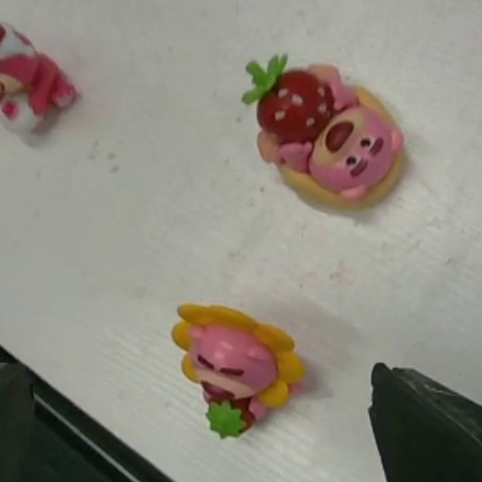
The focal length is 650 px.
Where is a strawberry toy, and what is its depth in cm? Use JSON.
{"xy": [297, 105], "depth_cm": 25.6}
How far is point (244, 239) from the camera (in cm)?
31.2
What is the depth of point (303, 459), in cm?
28.9
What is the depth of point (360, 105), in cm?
27.5
